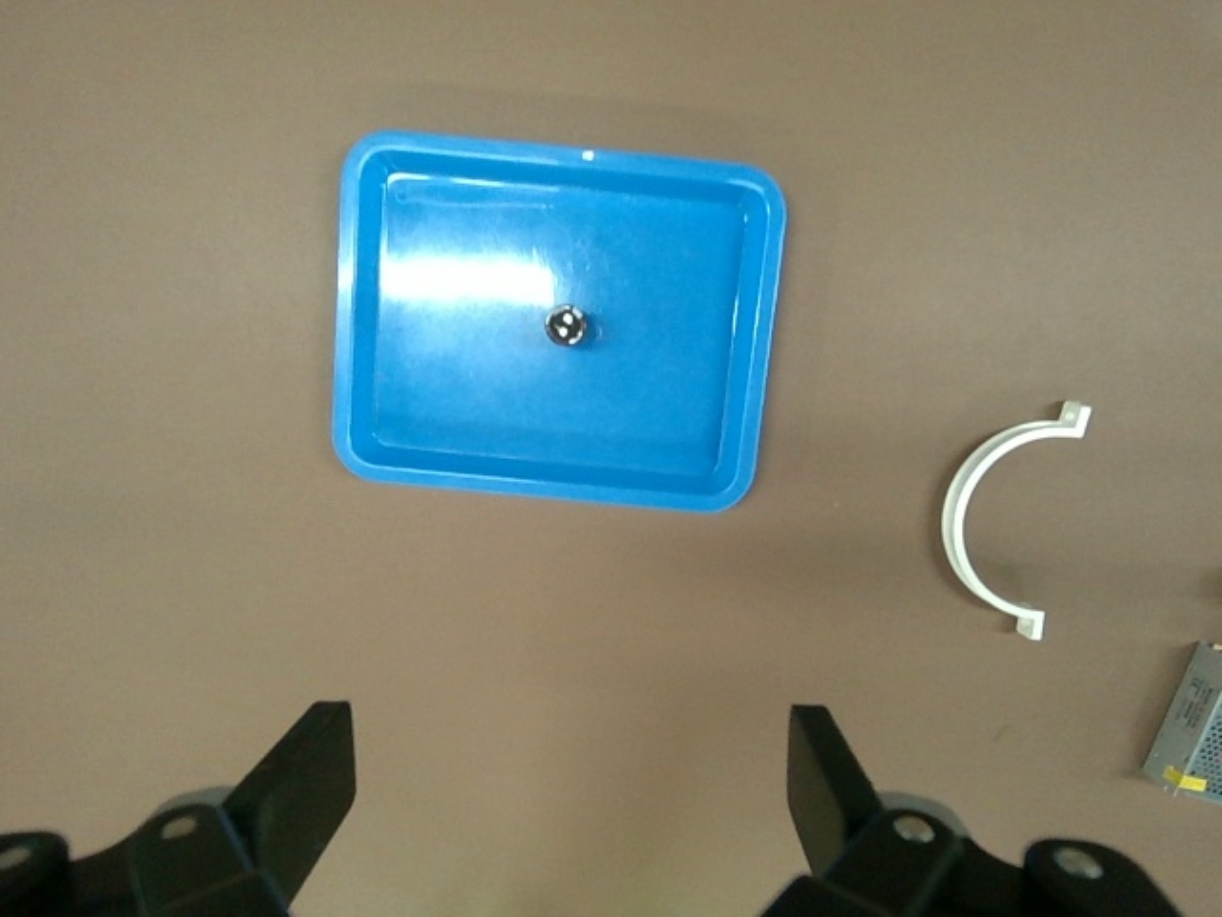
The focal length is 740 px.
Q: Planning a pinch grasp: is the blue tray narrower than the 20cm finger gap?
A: No
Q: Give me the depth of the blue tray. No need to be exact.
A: Measured from the camera, the blue tray is 58cm away.
